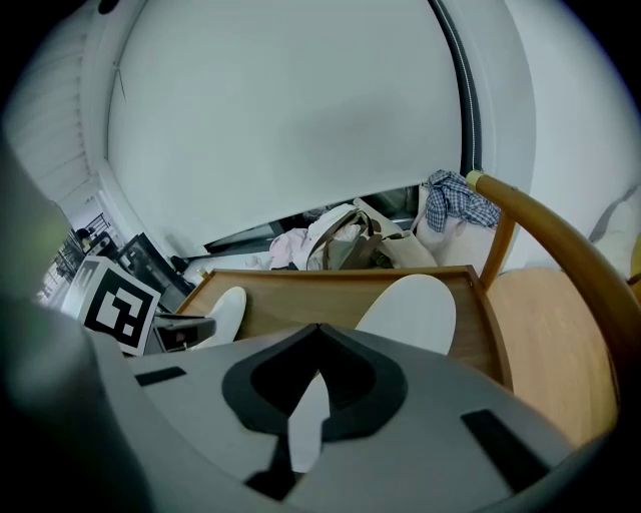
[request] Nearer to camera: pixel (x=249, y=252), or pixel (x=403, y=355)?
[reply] pixel (x=403, y=355)
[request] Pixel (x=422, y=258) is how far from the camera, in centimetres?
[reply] 35.5 centimetres
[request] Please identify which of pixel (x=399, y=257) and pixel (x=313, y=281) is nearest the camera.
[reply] pixel (x=313, y=281)
